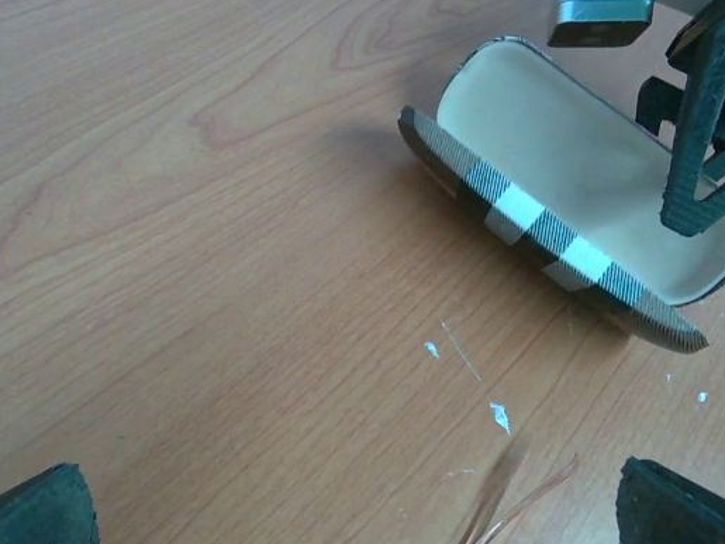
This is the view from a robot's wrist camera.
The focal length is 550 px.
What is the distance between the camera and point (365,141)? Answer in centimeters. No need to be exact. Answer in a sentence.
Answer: Point (365,141) has a depth from the camera of 28 cm.
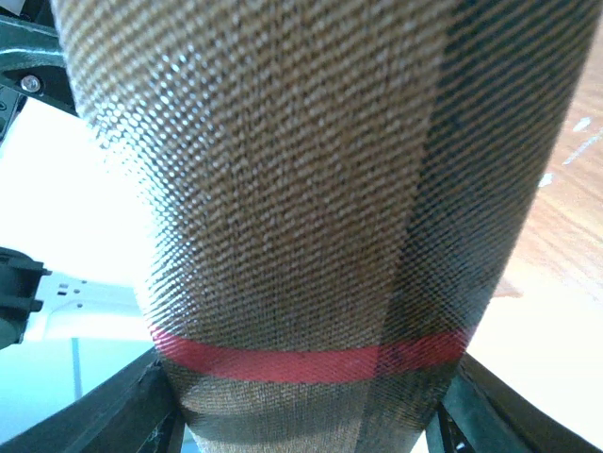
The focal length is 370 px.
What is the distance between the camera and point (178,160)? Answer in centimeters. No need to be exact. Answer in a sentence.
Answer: Point (178,160) has a depth from the camera of 5 cm.
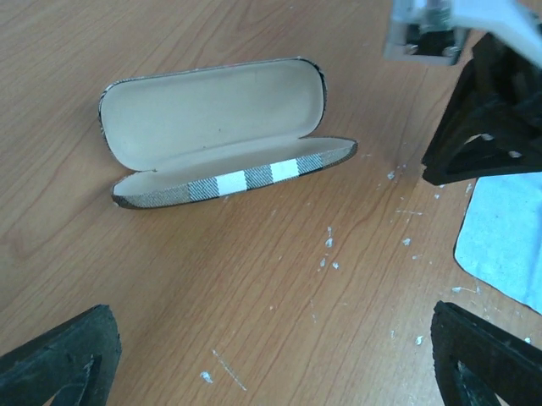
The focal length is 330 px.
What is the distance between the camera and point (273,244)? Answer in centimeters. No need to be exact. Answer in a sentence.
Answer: Point (273,244) has a depth from the camera of 23 cm.
